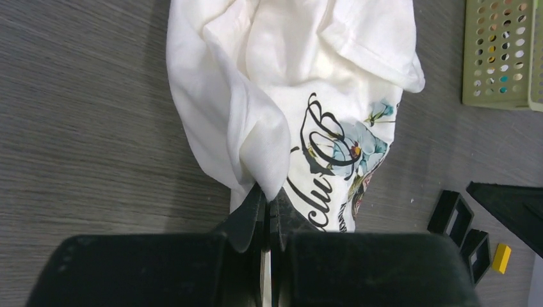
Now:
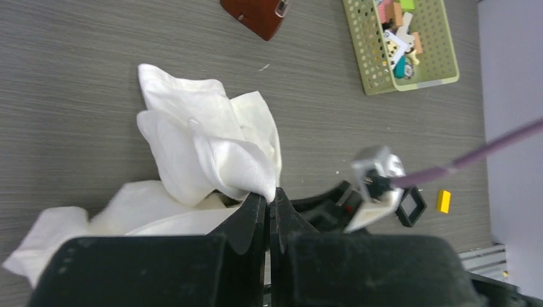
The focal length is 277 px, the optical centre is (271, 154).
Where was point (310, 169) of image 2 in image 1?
[384, 190]
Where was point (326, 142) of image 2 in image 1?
[409, 155]
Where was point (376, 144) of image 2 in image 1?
[456, 171]
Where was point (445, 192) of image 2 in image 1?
[507, 248]
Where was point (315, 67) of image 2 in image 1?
[420, 46]
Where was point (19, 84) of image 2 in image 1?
out of view
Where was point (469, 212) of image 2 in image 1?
[517, 274]
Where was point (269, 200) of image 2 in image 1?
on the gripper
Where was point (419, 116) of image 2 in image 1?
[501, 147]
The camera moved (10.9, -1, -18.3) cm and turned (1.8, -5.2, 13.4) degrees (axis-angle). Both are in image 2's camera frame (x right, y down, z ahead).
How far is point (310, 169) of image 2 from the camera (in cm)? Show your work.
In image 1: (384, 190)
Lens distortion: small
Corrected for the turn = (384, 190) rotated by (-1.8, 5.2, -13.4) degrees = (421, 169)
Shift in x = 421 - 310 = 111 px
Pixels from centre = 421 - 271 = 150 px
Depth = (focal length * move right - pixels from centre * move ahead) / shift = (277 * 10.9 - 150 * (-18.3)) / 111 = (3019.3 - (-2745)) / 111 = 5764.3 / 111 = 51.9 cm
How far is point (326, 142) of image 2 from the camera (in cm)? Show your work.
In image 1: (409, 155)
Lens distortion: small
Corrected for the turn = (409, 155) rotated by (-1.8, 5.2, -13.4) degrees = (439, 127)
Shift in x = 439 - 326 = 113 px
Pixels from centre = 439 - 271 = 168 px
Depth = (focal length * move right - pixels from centre * move ahead) / shift = (277 * 10.9 - 168 * (-18.3)) / 113 = (3019.3 - (-3074.4)) / 113 = 6093.7 / 113 = 53.9 cm
